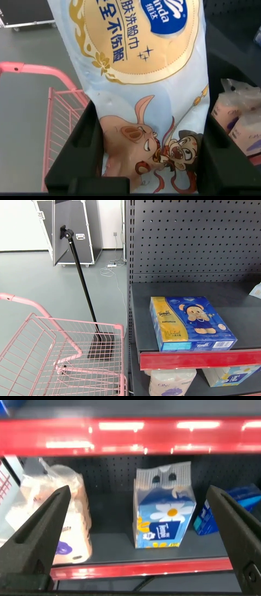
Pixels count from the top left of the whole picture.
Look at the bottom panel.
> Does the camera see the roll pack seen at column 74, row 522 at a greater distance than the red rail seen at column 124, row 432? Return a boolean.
true
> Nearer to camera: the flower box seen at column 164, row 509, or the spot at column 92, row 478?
the flower box seen at column 164, row 509
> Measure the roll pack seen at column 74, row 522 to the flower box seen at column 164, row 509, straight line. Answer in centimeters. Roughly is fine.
21 centimeters
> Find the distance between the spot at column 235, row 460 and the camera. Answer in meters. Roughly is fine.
0.64 meters
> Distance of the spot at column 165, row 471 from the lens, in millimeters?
406 millimeters
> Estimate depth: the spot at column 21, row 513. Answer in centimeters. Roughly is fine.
39 centimeters
